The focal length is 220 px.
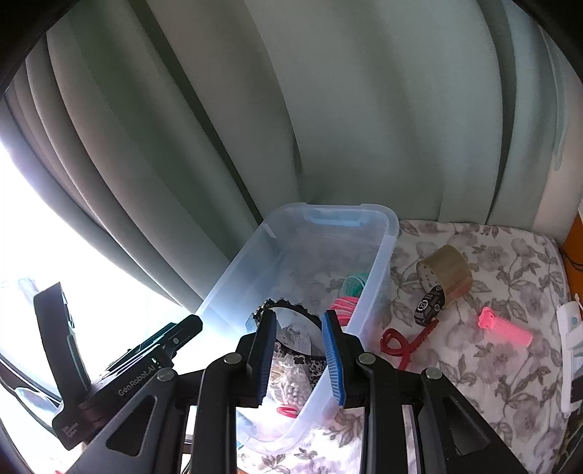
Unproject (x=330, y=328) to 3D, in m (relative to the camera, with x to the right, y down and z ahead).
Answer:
(0.017, 0.035, 0.102)

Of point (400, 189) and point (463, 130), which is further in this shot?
point (400, 189)

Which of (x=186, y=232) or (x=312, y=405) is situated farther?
(x=186, y=232)

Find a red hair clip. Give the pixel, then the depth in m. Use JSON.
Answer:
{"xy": [401, 341], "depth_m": 0.269}

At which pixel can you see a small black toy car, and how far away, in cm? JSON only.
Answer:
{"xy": [430, 305], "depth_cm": 27.6}

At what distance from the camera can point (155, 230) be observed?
255 mm

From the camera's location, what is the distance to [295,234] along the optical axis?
0.373 metres

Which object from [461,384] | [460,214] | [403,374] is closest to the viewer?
[403,374]

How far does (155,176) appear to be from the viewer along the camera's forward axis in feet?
0.822

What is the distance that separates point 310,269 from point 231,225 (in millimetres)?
182

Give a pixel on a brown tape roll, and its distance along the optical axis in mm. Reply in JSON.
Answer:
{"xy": [445, 268], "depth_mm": 256}

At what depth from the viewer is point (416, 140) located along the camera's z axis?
0.274 metres

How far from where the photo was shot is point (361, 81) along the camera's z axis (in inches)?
8.89

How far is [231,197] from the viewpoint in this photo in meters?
0.391

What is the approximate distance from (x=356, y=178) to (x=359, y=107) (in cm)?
14.1

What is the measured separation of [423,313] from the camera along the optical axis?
10.86 inches

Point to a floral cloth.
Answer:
(492, 365)

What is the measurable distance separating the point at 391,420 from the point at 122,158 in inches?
13.07

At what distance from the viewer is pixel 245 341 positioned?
0.093 m

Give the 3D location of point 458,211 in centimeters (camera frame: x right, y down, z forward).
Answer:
(30.5, -8.3, 33.1)

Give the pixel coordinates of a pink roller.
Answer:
[505, 326]

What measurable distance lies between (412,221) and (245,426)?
445 mm
